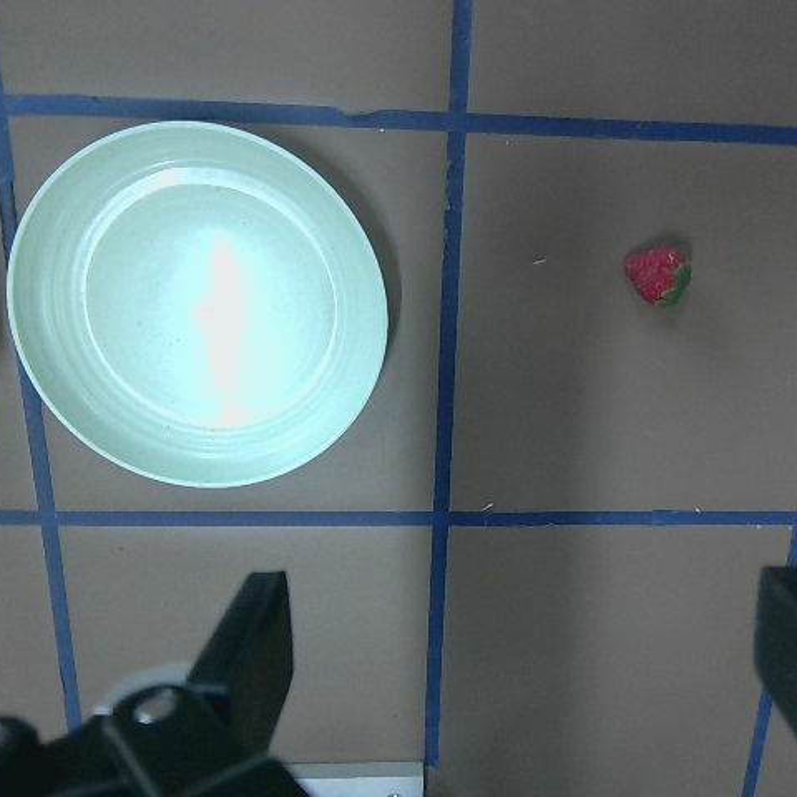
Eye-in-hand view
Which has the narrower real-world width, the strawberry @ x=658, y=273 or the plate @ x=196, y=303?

The strawberry

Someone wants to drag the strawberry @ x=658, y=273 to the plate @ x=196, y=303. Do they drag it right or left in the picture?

Left

